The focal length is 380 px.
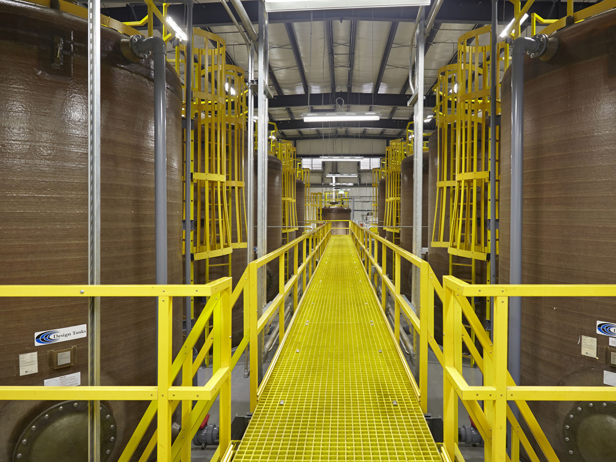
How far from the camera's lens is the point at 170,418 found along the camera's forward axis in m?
2.66

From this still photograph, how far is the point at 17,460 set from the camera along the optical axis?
363cm

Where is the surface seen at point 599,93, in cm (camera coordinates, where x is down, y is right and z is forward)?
(-135, 286, 348)

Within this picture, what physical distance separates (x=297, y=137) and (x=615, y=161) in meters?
29.7

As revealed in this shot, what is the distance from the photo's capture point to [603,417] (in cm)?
342

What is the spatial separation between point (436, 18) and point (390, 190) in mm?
10046

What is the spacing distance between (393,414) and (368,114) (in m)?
7.92

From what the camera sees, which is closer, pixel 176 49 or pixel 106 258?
pixel 106 258

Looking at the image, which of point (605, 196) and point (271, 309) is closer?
point (605, 196)

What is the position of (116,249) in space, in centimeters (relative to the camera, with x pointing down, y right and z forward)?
(20, -201, 424)

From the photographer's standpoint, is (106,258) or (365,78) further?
(365,78)

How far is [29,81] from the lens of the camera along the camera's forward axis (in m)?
3.63

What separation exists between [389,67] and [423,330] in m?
14.4

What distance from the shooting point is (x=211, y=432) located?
6106 millimetres

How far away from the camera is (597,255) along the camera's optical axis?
3520 mm

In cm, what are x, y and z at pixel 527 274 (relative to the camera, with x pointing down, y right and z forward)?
(52, 262, 429)

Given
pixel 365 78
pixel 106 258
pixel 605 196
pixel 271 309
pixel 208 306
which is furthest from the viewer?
pixel 365 78

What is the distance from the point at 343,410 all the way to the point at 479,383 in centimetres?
526

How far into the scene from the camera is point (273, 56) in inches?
583

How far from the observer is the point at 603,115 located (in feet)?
11.3

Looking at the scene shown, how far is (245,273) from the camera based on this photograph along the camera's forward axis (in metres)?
3.95

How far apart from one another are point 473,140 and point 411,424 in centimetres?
597

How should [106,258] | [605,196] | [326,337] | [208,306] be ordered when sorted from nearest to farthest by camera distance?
[208,306] < [605,196] < [106,258] < [326,337]
